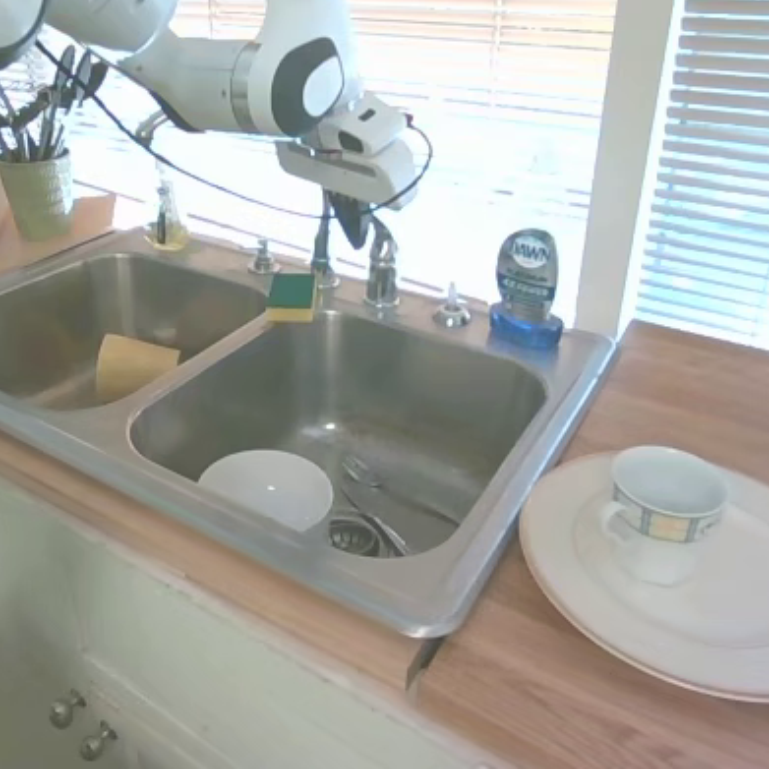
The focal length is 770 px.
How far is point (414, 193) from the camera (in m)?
0.85
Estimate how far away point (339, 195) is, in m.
0.92
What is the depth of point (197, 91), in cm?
75.2
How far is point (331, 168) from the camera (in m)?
0.89
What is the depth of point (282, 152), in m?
0.94
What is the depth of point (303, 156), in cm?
91.6
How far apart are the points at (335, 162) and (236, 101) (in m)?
0.18
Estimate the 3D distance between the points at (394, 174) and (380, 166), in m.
0.02
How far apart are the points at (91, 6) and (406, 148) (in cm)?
40.6
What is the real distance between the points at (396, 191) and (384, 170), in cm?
3.0
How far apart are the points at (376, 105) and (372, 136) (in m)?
0.05
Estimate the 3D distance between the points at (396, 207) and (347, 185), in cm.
7.3
